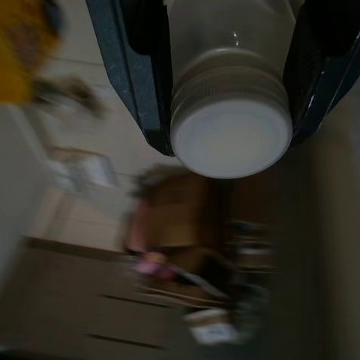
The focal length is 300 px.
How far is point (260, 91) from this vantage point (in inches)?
2.77

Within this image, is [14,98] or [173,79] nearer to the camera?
[173,79]

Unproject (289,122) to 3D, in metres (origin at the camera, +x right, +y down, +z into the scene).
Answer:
(0.028, -0.015, 0.075)

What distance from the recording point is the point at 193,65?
0.080 m

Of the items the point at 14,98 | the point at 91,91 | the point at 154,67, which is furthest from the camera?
the point at 91,91

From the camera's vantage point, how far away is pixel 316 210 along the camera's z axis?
27.7 cm

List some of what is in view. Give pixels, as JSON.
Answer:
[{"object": "clear bottle", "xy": [230, 112]}]

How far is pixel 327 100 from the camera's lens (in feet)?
0.235

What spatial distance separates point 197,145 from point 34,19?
95.1cm

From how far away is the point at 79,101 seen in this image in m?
1.067

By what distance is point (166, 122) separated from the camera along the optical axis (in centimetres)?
8.2

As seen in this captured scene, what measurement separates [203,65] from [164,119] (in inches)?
0.69

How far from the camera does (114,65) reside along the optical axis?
0.067 metres

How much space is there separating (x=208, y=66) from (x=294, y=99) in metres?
0.025

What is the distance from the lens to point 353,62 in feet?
0.206

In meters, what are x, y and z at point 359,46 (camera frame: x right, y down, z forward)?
(0.038, -0.029, 0.061)
